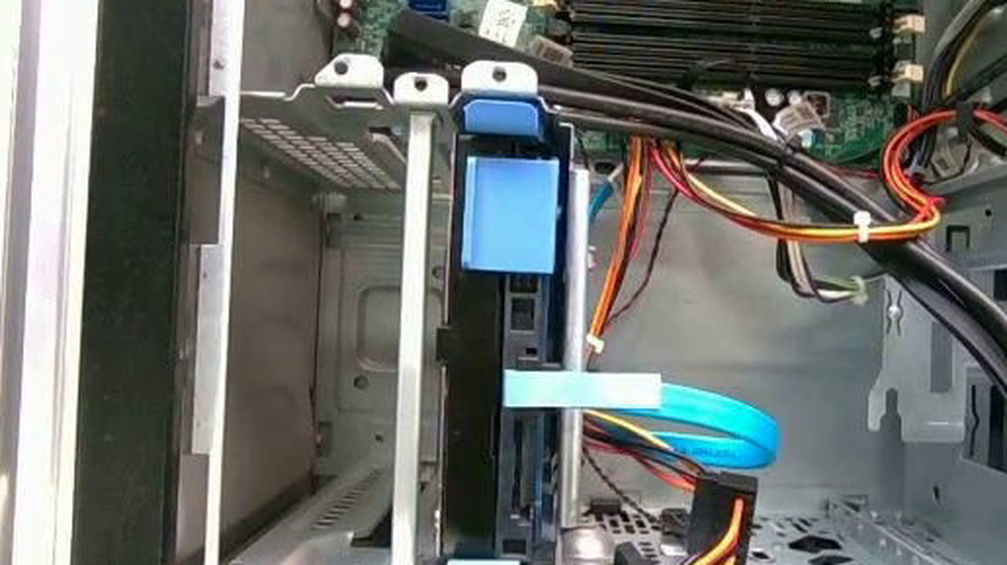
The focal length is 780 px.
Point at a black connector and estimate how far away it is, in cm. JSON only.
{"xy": [720, 487], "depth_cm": 19.0}
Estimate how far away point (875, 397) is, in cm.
28.4
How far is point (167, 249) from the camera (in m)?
0.156
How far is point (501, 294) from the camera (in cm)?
18.2
